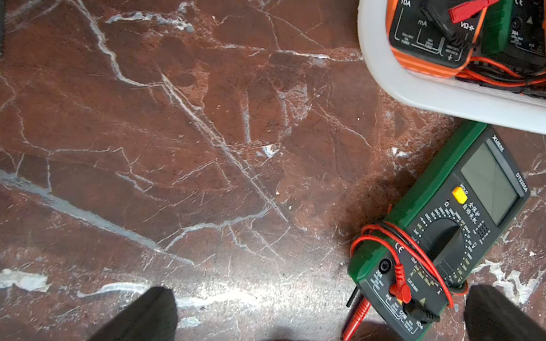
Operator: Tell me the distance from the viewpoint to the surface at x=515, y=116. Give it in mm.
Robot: The camera is 146 millimeters from the surface at x=515, y=116.
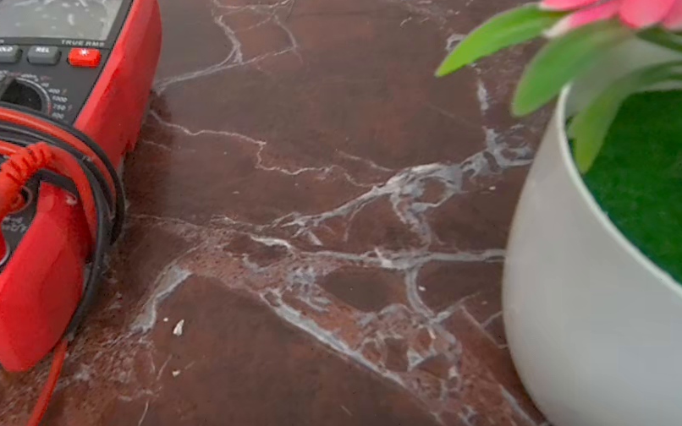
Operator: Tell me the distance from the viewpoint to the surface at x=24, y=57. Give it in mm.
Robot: The camera is 195 millimeters from the surface at x=24, y=57.
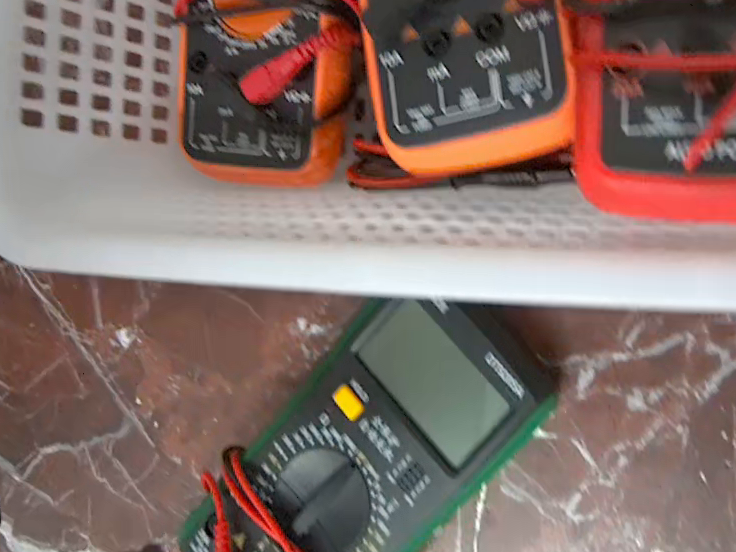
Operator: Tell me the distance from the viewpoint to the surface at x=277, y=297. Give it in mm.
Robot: The camera is 354 millimeters from the surface at x=277, y=297.
